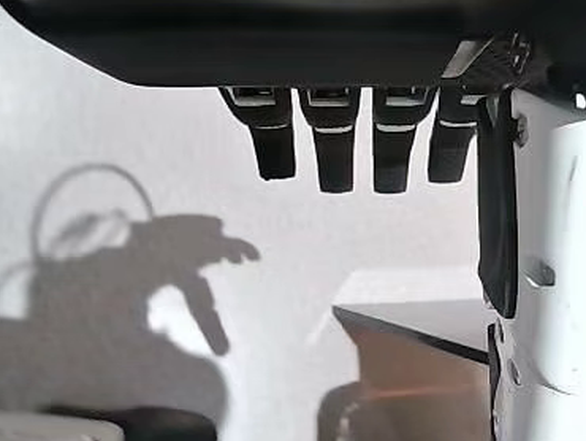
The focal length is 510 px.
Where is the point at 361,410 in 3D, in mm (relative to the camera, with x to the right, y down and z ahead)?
(85, 232, 630)

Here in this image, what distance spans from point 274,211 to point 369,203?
133 mm

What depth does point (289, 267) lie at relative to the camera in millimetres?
648

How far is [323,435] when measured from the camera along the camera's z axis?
61.2cm

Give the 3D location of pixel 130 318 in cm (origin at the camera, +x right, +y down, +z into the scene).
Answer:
(-17.1, 10.4, 58.6)

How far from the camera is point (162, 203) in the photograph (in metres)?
0.62

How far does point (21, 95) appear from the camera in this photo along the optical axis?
61.1cm

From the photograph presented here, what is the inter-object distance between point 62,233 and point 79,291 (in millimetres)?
63

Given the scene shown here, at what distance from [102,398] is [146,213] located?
0.20 m

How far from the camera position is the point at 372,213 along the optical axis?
0.70 m

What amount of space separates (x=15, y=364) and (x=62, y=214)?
15.4 centimetres

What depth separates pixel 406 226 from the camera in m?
0.71

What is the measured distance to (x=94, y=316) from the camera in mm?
578

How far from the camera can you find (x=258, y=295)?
2.067ft

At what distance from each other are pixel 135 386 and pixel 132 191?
0.21 meters

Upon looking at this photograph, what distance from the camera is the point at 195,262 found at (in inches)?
24.32

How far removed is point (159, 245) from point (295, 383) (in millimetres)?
224

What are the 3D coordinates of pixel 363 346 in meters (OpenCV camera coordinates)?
(0.090, 0.160, 0.650)
